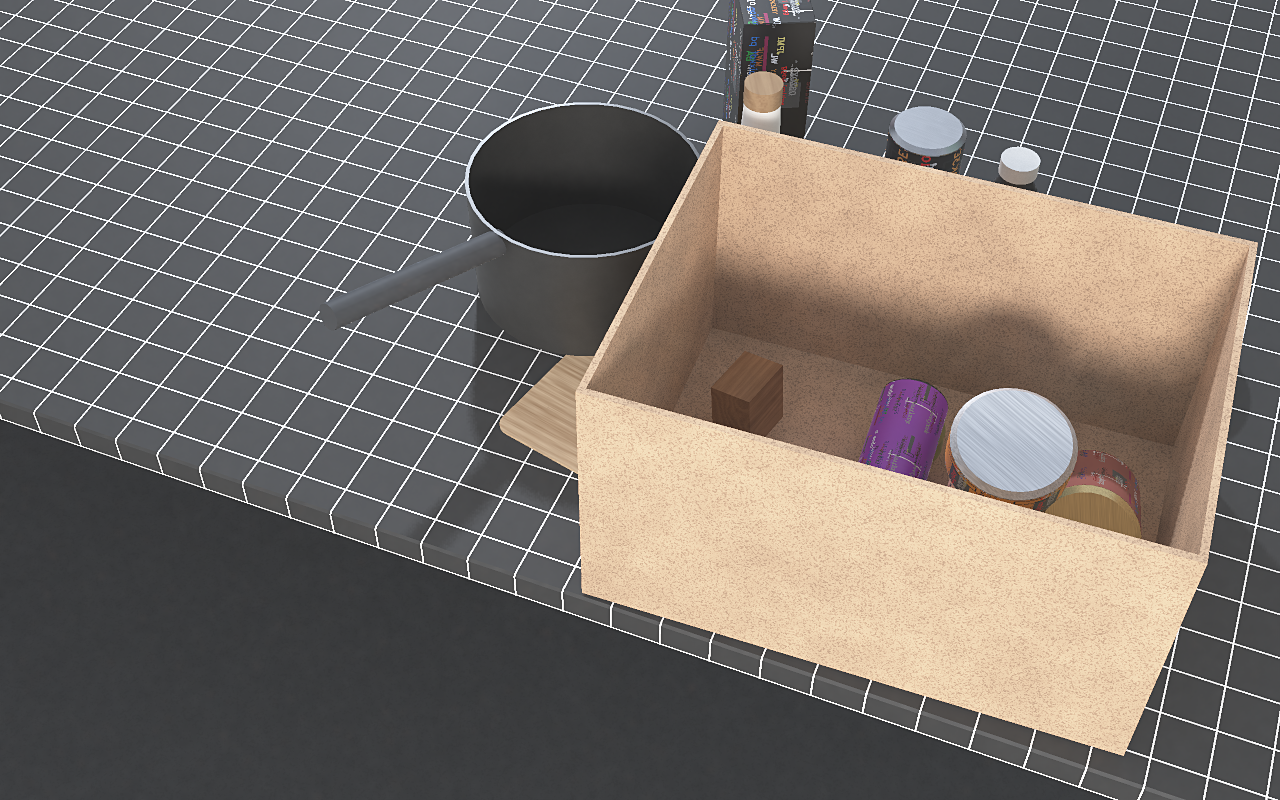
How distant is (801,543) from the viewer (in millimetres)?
1090

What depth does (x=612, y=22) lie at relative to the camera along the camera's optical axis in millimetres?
1716

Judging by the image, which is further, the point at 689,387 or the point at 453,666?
the point at 453,666

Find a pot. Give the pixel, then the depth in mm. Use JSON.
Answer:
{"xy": [553, 206], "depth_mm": 1507}

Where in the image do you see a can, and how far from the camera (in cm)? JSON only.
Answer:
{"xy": [1012, 448], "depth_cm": 109.8}

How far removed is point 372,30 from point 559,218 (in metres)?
0.361

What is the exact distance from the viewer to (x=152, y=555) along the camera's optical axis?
79.82 inches

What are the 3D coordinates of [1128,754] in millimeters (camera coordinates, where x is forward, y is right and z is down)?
(1136, 337, 245)

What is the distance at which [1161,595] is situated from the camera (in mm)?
1004

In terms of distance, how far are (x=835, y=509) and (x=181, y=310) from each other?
0.657 m

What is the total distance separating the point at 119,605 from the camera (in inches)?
77.83

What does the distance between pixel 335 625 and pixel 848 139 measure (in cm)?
85.3

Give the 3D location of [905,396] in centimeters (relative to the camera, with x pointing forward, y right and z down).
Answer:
(125.6, 20.3, -0.3)

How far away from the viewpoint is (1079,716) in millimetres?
1119

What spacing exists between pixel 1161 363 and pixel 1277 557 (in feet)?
0.560

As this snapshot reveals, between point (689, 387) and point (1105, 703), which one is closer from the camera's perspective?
point (1105, 703)

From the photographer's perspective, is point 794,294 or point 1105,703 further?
point 794,294

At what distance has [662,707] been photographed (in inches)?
74.28

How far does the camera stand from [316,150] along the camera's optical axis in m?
1.571
